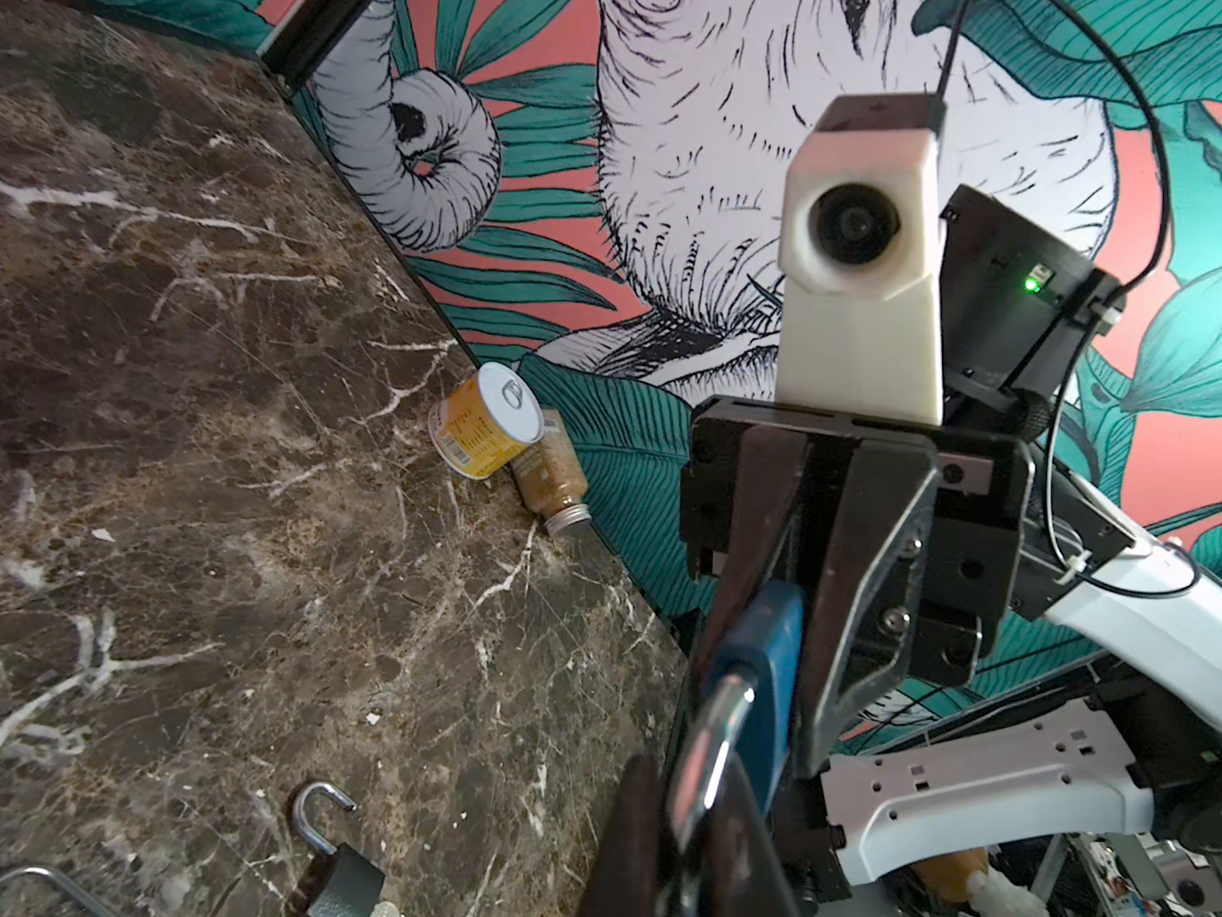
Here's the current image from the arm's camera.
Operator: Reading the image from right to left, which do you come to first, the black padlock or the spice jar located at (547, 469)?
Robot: the spice jar
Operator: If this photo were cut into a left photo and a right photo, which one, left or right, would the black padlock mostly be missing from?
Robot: right
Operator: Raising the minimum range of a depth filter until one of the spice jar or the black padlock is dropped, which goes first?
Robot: the black padlock
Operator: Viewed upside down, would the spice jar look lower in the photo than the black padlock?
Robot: yes
